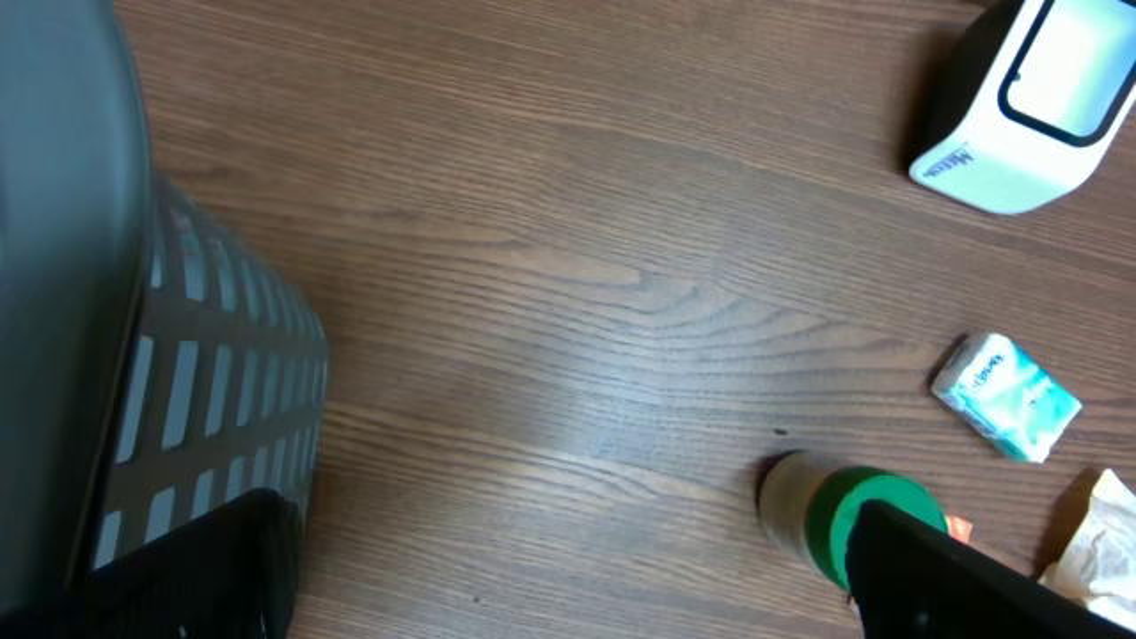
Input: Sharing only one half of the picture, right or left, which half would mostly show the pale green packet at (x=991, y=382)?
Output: right
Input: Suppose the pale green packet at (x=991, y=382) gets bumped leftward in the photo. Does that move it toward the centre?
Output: yes
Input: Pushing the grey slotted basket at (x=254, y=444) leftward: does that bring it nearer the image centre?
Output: no
